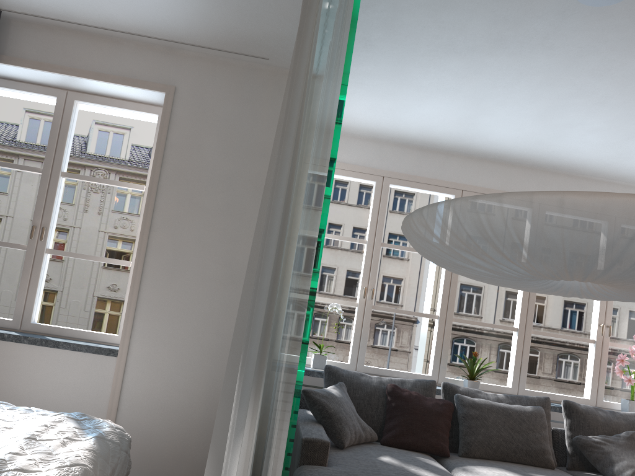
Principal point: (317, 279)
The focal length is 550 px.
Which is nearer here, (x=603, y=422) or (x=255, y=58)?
(x=255, y=58)

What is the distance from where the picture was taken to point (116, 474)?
249cm

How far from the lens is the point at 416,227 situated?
2.14 meters

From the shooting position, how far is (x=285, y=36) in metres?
3.21

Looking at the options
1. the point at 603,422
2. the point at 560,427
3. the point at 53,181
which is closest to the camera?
the point at 53,181

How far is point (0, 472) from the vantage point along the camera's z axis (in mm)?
1685

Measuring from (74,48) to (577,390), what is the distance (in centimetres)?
5187

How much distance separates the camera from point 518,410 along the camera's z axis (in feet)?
12.5

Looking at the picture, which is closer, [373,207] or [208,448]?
[208,448]

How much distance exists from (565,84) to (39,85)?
3419 millimetres

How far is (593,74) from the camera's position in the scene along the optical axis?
3.13 m

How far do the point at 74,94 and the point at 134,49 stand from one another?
21.8 inches

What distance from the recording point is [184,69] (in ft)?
11.8

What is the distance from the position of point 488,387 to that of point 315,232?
4.19 metres

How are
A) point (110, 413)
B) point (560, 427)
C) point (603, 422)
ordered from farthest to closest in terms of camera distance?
point (560, 427)
point (603, 422)
point (110, 413)

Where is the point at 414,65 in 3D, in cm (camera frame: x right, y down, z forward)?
(59, -130, 332)

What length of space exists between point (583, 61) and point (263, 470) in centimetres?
282

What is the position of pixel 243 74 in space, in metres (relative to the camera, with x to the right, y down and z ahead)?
(-0.49, -1.36, 3.62)

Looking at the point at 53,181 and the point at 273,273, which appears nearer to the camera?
the point at 273,273

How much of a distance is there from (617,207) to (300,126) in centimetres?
104

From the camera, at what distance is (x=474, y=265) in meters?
2.16

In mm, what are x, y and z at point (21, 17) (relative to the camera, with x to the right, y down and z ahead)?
(-1875, -1657, 3473)

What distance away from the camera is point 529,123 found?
389 cm
